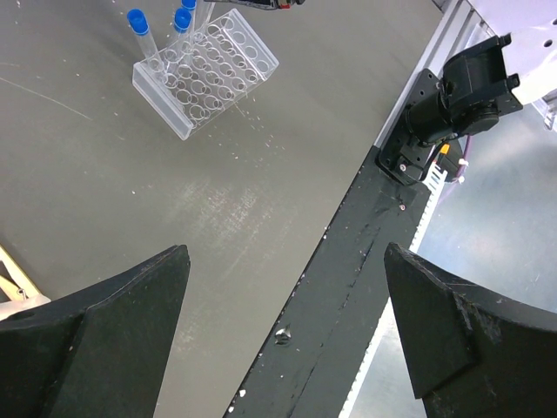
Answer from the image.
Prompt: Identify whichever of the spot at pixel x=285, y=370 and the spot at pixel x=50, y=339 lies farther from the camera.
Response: spot at pixel x=285, y=370

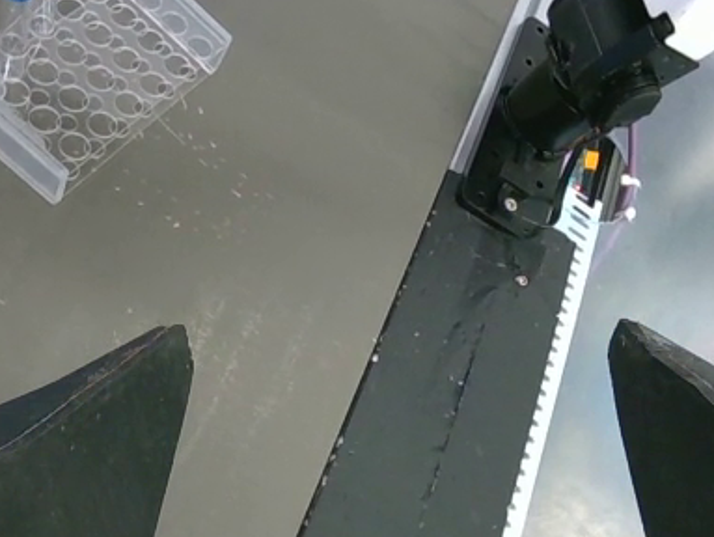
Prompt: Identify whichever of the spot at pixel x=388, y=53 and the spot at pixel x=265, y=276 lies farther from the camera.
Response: spot at pixel x=388, y=53

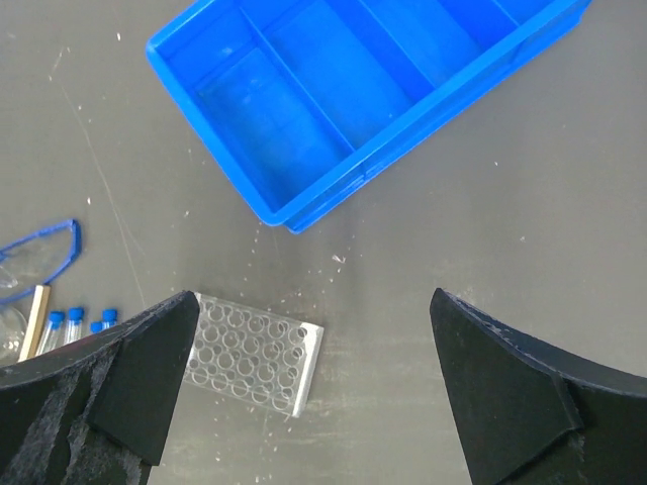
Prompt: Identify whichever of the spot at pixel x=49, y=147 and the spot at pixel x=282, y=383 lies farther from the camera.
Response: spot at pixel x=49, y=147

